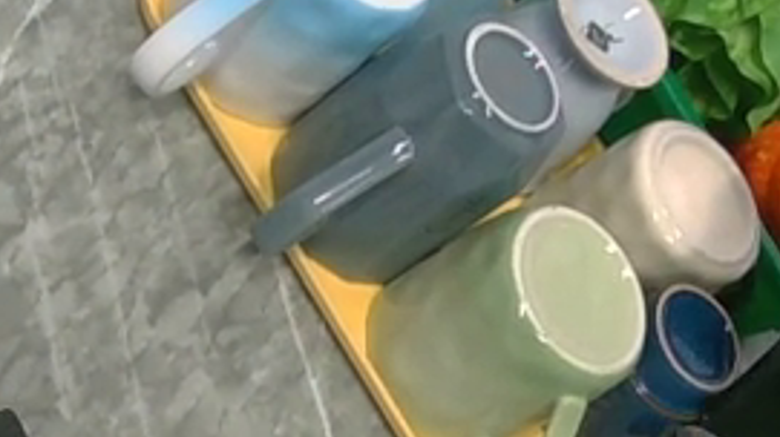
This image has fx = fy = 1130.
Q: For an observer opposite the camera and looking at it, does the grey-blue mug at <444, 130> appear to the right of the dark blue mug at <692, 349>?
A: yes
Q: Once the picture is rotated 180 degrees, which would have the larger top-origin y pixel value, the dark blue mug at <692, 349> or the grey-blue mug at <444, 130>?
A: the grey-blue mug
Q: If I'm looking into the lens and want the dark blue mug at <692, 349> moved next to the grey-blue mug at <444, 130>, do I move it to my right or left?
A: right
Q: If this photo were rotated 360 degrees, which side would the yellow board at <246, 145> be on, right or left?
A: left
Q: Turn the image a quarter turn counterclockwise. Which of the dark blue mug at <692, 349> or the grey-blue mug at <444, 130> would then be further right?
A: the dark blue mug
